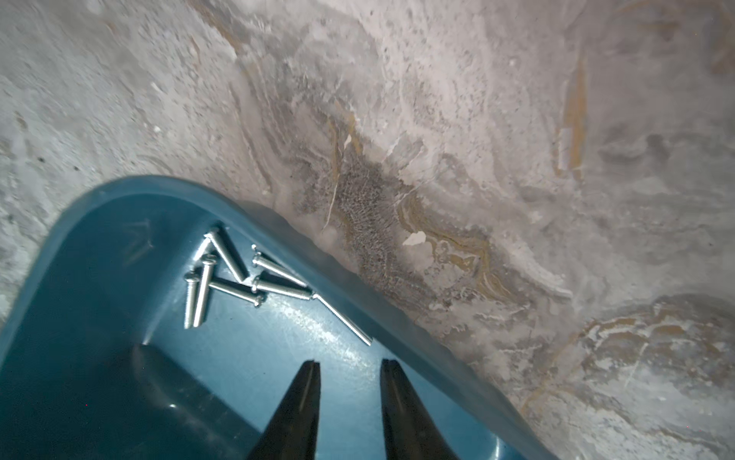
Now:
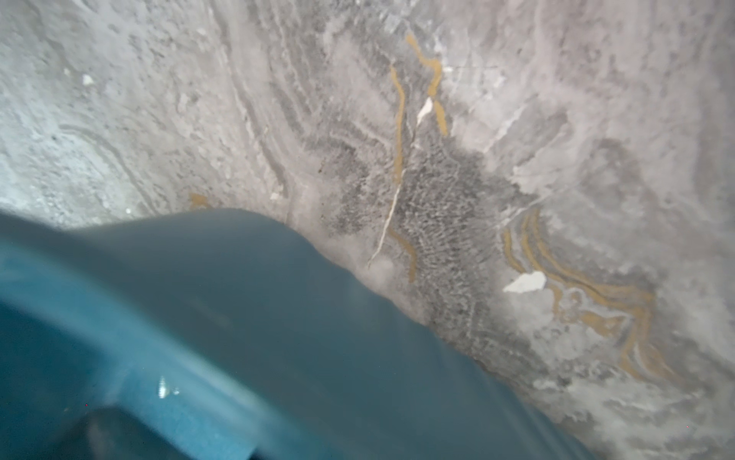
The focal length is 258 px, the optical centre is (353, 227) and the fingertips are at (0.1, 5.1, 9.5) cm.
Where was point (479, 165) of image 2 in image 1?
[379, 170]
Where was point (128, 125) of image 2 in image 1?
[179, 153]
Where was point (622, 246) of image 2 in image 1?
[464, 213]
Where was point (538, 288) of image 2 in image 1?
[422, 241]
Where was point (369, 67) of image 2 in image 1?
[316, 119]
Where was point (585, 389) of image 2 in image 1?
[460, 307]
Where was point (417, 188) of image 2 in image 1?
[347, 184]
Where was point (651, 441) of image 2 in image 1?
[507, 342]
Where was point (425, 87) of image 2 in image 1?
[346, 128]
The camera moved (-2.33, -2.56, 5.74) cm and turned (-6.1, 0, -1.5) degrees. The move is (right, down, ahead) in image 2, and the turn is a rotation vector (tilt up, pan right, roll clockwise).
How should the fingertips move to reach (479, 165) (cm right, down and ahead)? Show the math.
In image 1: (379, 170)
Lens distortion: small
With the camera's turn undone = (379, 170) rotated by (6.1, 0, 1.5) degrees = (382, 141)
Disparity in x = 382 − 479 = -97 px
Pixels from centre = 382 − 353 = 29 px
Depth = (focal length × move right − pixels from centre × move ahead) ÷ disparity = (258 × (-2.33) − 29 × 5.74) ÷ (-97) = (-601.14 − 166.46) ÷ (-97) = -767.6 ÷ (-97) = 7.9 cm
Right of the camera = (x − centre x) × depth ÷ focal length = (479 − 353) × 7.9 ÷ 258 = 3.9 cm
Down from the camera = (y − centre y) × depth ÷ focal length = (165 − 227) × 7.9 ÷ 258 = -1.9 cm
From the fingertips = (right, down, depth) − fingertips = (3.9, -1.9, 7.9) − (0.1, 5.1, 9.5) = (3.8, -7.0, -1.6) cm
Would closing now pinch that exact spot? no
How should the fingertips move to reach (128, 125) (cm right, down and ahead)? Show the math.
In image 1: (179, 153)
Lens distortion: small
With the camera's turn undone = (179, 153) rotated by (6.1, 0, 1.5) degrees = (175, 117)
Disparity in x = 175 − 128 = 47 px
Pixels from centre = 175 − 353 = -178 px
Depth = (focal length × move right − pixels from centre × move ahead) ÷ disparity = (258 × (-2.33) − (-178) × 5.74) ÷ 47 = (-601.14 − (-1021.72)) ÷ 47 = 420.58 ÷ 47 = 8.9 cm
Right of the camera ≈ -7.8 cm
Down from the camera ≈ -3.3 cm
From the fingertips = (right, down, depth) − fingertips = (-7.8, -3.3, 8.9) − (0.1, 5.1, 9.5) = (-7.9, -8.4, -0.6) cm
Would closing now pinch that exact spot? no
